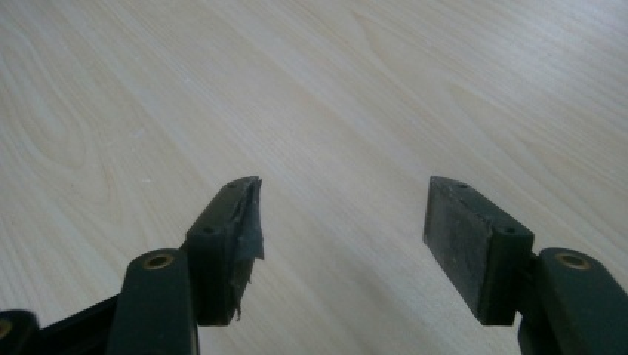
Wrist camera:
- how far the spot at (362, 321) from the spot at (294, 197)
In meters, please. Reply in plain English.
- The distance separating the spot at (362, 321) and the spot at (294, 197) is roughly 0.07 meters.
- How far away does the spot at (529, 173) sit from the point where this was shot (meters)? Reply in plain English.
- The distance between the lens and the spot at (529, 173) is 0.17 meters.
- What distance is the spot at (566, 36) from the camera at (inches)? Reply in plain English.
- The depth of the spot at (566, 36) is 8 inches.
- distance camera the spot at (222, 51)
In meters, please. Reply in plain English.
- The distance between the lens and the spot at (222, 51) is 0.21 meters.
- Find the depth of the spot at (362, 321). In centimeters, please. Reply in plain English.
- From where the picture was taken, the spot at (362, 321) is about 15 centimeters away.
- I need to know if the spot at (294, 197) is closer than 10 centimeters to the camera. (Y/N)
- N
